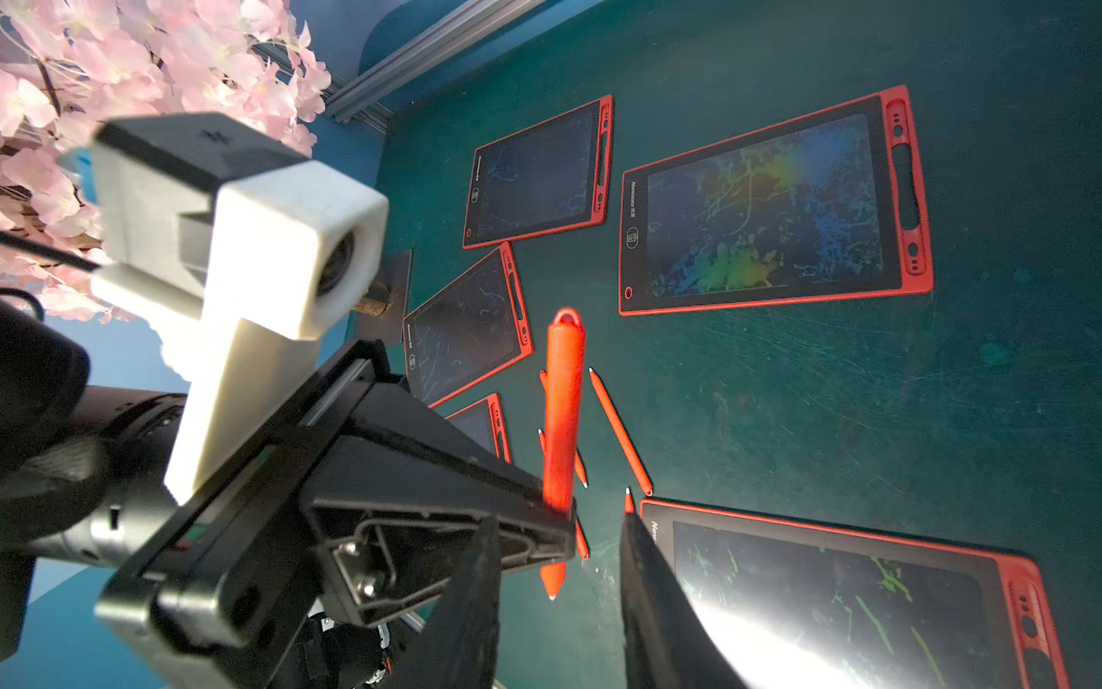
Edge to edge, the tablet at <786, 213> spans 14.3 centimetres.
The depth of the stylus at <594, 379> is 38.1 centimetres.
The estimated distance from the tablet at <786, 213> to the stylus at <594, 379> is 20.9 centimetres.
